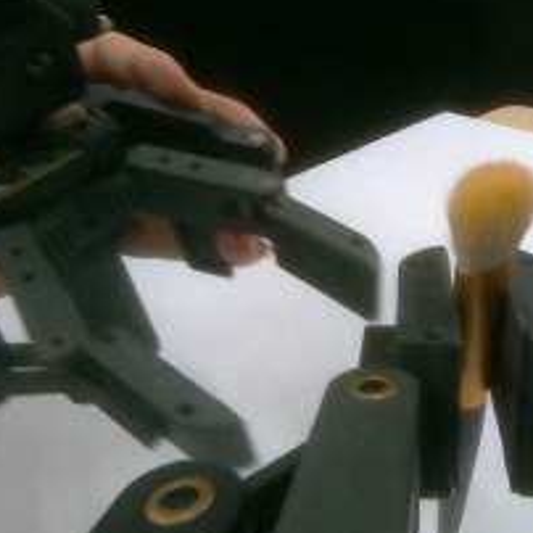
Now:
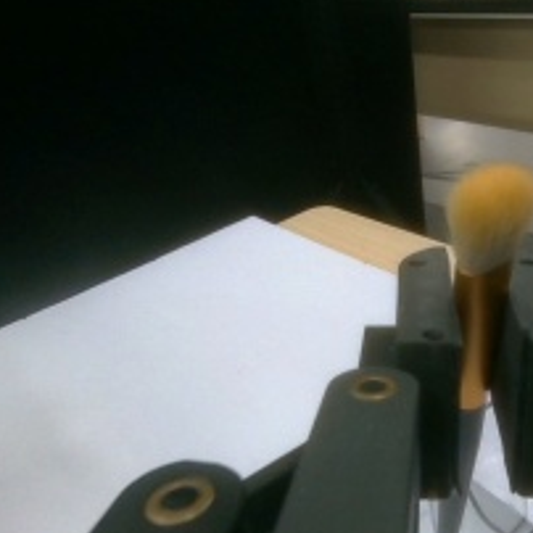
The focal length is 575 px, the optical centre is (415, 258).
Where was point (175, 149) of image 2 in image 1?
[357, 69]
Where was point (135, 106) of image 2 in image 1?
[325, 27]
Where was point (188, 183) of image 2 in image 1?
[367, 103]
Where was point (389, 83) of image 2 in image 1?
out of view
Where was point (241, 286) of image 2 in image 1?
[448, 163]
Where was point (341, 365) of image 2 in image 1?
out of view
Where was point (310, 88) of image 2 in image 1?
[480, 10]
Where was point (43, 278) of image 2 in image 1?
hidden
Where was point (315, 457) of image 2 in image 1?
on the gripper
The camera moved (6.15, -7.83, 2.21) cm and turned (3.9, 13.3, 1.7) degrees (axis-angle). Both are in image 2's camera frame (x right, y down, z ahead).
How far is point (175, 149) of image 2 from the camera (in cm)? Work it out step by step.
Match in image 1: (357, 69)
Lens distortion: small
Without the rotation = (357, 69) rotated by (-3.9, -13.3, -1.7) degrees = (214, 107)
Disparity in y = 107 - 149 = -42 px
Pixels from centre = 107 - 258 = -151 px
Depth = (focal length · move down - pixels from centre · move ahead) / disparity = (575 · (-7.83) - (-151) · 2.21) / (-42) = (-4502.25 - (-333.71)) / (-42) = -4168.54 / (-42) = 99.3 cm
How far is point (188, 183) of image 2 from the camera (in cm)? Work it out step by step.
Match in image 1: (367, 103)
Lens distortion: small
Without the rotation = (367, 103) rotated by (-3.9, -13.3, -1.7) degrees = (225, 142)
Disparity in y = 142 - 183 = -41 px
Pixels from centre = 142 - 258 = -116 px
Depth = (focal length · move down - pixels from centre · move ahead) / disparity = (575 · (-7.83) - (-116) · 2.21) / (-41) = (-4502.25 - (-256.36)) / (-41) = -4245.89 / (-41) = 103.6 cm
